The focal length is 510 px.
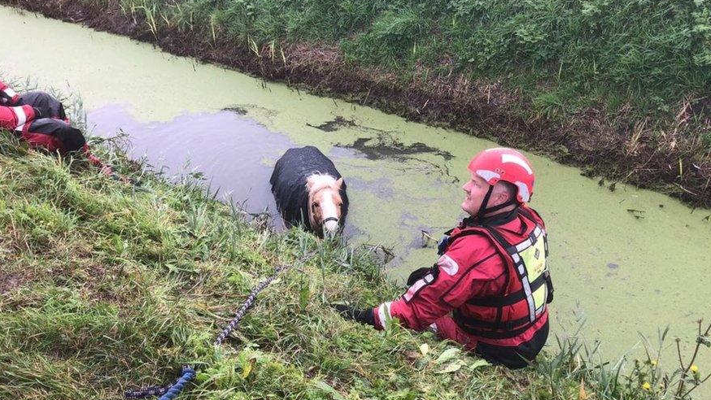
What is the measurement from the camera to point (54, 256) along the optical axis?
274 centimetres

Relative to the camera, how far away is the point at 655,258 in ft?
14.0

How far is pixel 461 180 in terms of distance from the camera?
5.23 metres

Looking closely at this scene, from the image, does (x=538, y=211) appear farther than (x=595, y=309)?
Yes

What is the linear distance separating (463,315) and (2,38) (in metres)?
8.52

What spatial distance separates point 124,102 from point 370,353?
5416 mm

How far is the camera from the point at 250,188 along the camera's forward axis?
17.4ft

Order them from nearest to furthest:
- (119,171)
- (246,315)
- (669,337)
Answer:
(246,315) → (669,337) → (119,171)

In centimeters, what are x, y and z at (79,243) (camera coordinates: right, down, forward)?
(-156, 25, 288)

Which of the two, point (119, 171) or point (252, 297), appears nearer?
point (252, 297)

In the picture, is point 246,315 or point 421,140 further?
point 421,140

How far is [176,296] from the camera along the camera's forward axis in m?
2.66

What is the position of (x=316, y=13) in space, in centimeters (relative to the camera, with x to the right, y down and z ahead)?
(-55, -265, 722)

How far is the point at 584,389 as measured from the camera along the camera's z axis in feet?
8.35

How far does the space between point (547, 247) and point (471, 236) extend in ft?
1.71

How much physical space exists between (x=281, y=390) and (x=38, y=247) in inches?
65.9

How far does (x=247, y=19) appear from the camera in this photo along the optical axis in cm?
752

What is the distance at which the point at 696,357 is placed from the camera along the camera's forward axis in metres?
3.42

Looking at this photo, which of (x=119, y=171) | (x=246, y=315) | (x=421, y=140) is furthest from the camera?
(x=421, y=140)

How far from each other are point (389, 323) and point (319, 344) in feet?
1.50

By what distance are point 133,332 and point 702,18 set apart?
603 centimetres

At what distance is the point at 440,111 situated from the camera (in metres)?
6.27

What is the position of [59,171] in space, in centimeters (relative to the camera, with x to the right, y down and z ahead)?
(-206, -20, 354)
